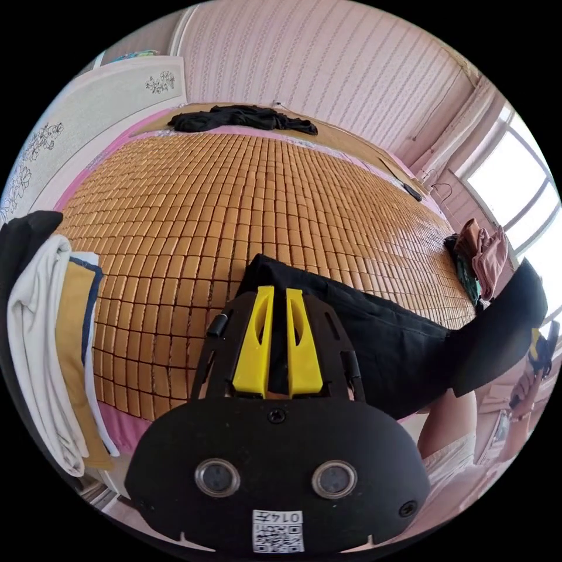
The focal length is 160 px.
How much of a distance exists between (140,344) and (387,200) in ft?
2.85

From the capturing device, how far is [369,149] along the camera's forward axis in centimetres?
95.0

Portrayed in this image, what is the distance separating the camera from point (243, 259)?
26.6 cm

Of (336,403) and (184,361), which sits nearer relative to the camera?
(336,403)

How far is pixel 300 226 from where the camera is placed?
13.11 inches

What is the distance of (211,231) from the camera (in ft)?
0.89

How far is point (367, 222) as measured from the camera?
16.71 inches

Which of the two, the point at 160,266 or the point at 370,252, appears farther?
the point at 370,252

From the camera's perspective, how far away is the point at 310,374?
0.07 meters

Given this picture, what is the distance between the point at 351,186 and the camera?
0.50 meters

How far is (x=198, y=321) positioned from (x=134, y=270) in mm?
148

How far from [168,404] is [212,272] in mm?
202

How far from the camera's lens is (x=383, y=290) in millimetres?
330

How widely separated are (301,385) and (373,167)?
1.11m

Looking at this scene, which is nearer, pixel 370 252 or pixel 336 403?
pixel 336 403

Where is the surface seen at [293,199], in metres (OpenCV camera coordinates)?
(0.027, -0.208, 0.363)

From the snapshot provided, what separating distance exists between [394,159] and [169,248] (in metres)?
2.01

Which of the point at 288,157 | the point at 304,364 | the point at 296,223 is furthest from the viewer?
the point at 288,157

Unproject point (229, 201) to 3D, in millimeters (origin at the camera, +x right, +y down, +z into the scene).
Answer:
(-112, -182, 313)

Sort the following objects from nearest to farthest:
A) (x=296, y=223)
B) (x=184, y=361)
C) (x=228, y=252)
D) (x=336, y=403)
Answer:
(x=336, y=403)
(x=184, y=361)
(x=228, y=252)
(x=296, y=223)

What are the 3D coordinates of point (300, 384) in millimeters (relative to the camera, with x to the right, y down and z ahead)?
(8, 41, 62)

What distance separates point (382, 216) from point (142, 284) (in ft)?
2.19

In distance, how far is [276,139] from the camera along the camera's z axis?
534mm
